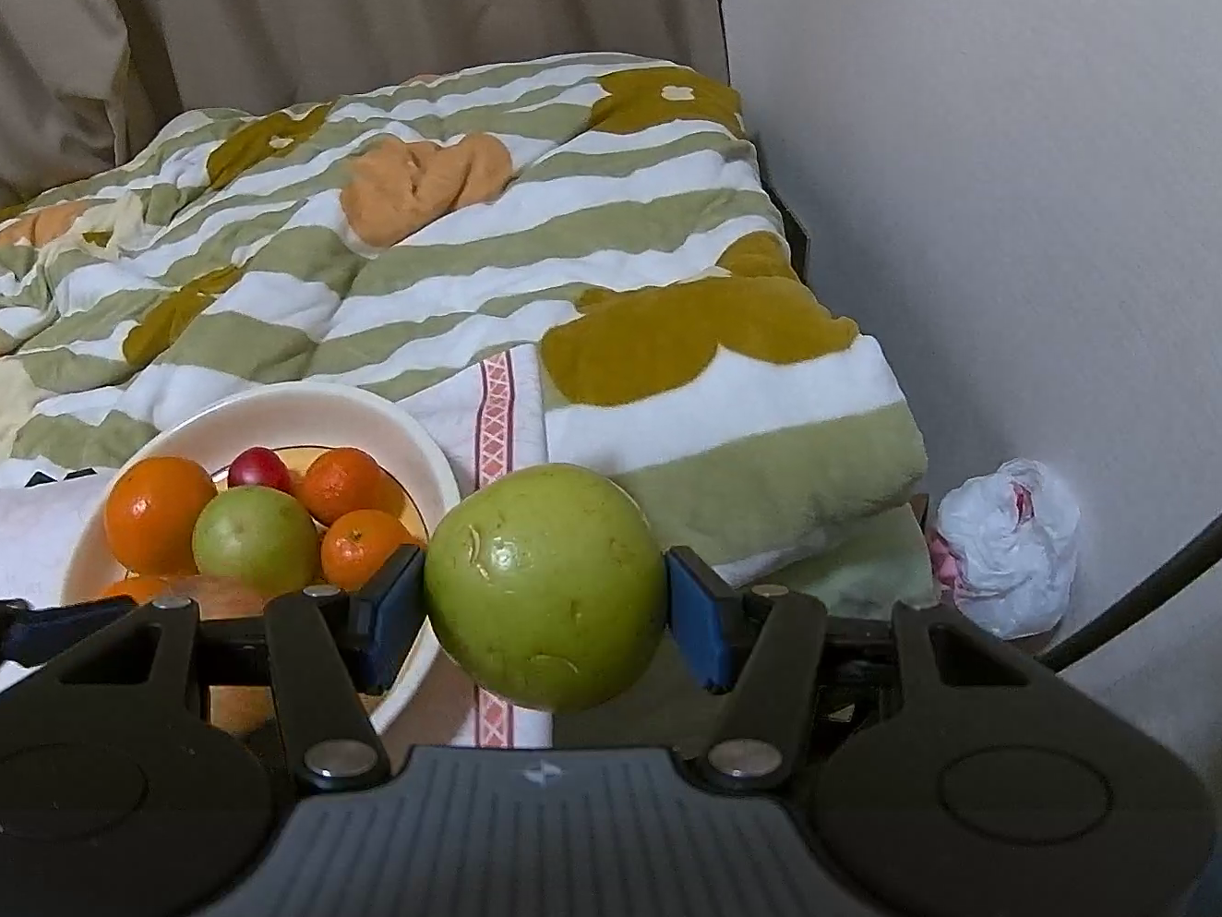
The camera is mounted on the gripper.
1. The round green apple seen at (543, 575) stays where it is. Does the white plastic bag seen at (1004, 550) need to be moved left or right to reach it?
left
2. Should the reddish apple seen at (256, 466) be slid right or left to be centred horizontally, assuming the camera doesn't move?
right
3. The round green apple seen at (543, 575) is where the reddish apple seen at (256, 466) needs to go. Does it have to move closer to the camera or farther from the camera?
closer
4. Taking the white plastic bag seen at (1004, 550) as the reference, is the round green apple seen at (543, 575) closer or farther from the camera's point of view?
closer
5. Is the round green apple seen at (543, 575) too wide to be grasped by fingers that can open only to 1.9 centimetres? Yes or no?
yes
